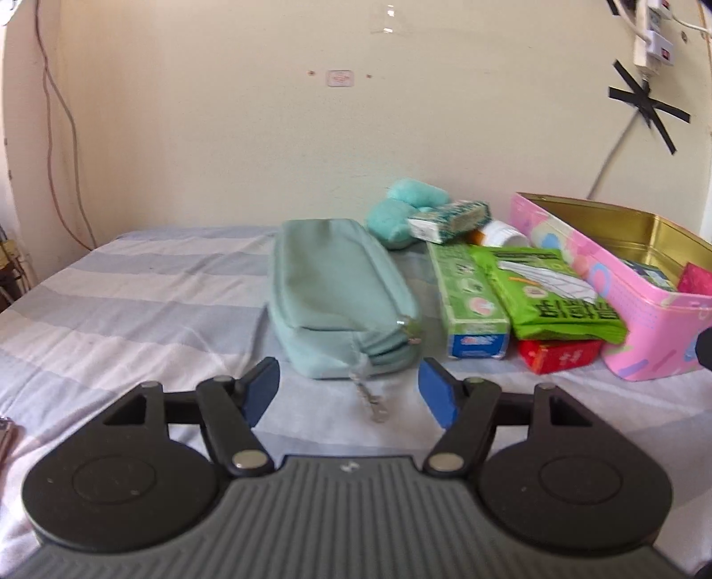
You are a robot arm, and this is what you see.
Q: which one is more distant the point at (576, 347) or the point at (572, 121)
Answer in a sentence.
A: I'd go with the point at (572, 121).
Q: Compare the point at (378, 62) with the point at (193, 431): which one is closer to the camera? Answer in a sentence.
A: The closer one is the point at (193, 431).
Q: Is the point at (240, 205) further back in the scene than the point at (448, 102)? Return a boolean.
A: true
Q: Any idea how far the point at (240, 205) is from the point at (378, 62)? Answer in a sentence.
A: It comes to 295 millimeters.
Q: Find the distance between the point at (572, 121) and the point at (448, 102). Tell me briefly.
A: Roughly 198 millimeters.
